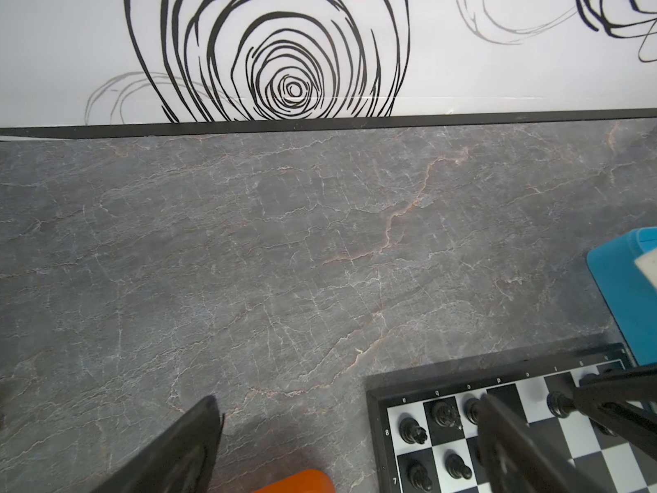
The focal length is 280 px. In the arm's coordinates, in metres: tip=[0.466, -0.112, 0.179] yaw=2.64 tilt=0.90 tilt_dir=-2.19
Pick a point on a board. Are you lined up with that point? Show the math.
Board: pixel (603, 456)
Where the gripper would land if it went straight down: (320, 396)
Gap right in the image: about 0.256 m
Gap up in the image: about -0.048 m
Image right, in the arm's axes = (cos(yaw), sin(yaw)) = (cos(2.64), sin(2.64)) = (-0.877, 0.481)
Image up, in the arm's axes = (-sin(yaw), cos(yaw)) = (-0.481, -0.877)
Move = gap right * image right + gap up * image up = 0.256 * (-0.877, 0.481) + (-0.048) * (-0.481, -0.877) = (-0.201, 0.165) m
New position = tip + move = (0.466, -0.112) + (-0.201, 0.165) = (0.265, 0.053) m
Length of the move = sqrt((-0.201)^2 + 0.165^2) = 0.260 m
Lined up (within 0.02 m)? 0.260 >= 0.02, so no
